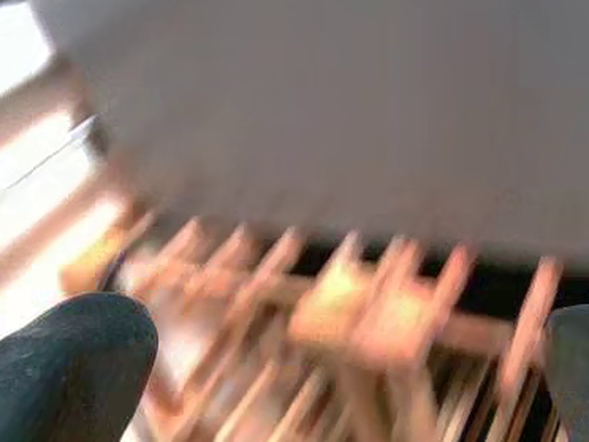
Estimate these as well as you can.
Along the viewing direction, how far away is pixel (124, 133)? [cm] Leave out the unit. -> 44.0
Pixel (19, 339) and pixel (499, 342): which is further from the camera? -> pixel (499, 342)
Checking: how far is pixel (483, 236) from my camera right now? [cm] Leave out the unit. -> 33.8
So how far away from us is pixel (567, 387) in this picture? [cm] Leave out the unit. -> 9.2
Find the depth of pixel (22, 289). [cm] Leave out the unit. -> 43.3
depth from camera for pixel (2, 433)
[cm] Leave out the unit. -> 6.0
